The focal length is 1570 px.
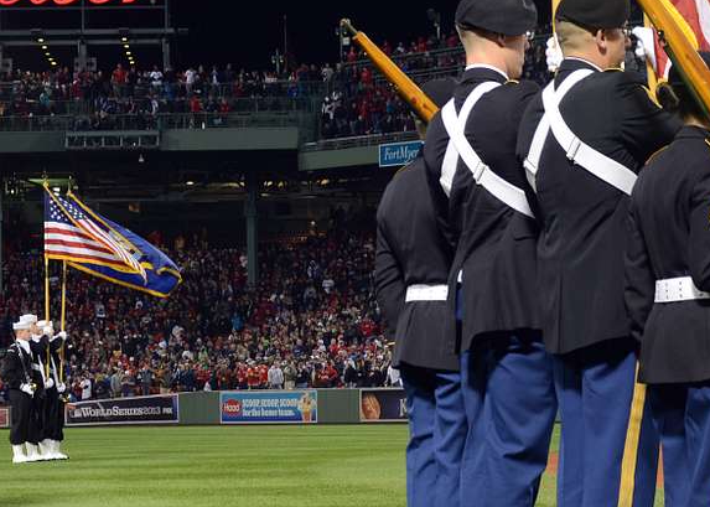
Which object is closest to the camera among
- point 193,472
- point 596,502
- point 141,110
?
point 596,502

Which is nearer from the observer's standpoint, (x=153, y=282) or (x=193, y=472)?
(x=193, y=472)

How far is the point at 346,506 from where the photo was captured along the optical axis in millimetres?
14172

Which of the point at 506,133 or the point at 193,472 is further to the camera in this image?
the point at 193,472

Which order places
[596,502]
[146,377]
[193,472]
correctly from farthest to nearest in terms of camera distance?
[146,377]
[193,472]
[596,502]

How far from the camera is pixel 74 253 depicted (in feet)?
96.7

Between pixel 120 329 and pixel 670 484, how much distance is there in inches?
1804

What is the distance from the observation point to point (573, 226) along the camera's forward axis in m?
6.22

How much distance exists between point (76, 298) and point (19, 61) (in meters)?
15.9

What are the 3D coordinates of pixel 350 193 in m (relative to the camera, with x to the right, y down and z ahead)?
(-0.19, -2.26, 59.80)

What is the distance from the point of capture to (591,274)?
612cm

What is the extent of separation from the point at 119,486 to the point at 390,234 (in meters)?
10.7

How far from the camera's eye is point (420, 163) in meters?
7.38

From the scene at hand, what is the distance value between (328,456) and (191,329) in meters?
28.0

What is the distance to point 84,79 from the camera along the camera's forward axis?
5692 cm

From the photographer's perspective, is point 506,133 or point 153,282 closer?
point 506,133

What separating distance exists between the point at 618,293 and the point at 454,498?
5.08 ft

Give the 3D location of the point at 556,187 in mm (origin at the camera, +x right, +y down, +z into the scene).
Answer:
(803, -261, 6251)

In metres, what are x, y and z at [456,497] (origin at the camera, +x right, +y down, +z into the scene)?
(0.46, 1.12, 7.14)

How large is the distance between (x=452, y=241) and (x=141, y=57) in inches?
2380

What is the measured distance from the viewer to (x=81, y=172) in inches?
2266

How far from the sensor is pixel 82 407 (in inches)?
1709

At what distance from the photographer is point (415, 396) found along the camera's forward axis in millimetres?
7416
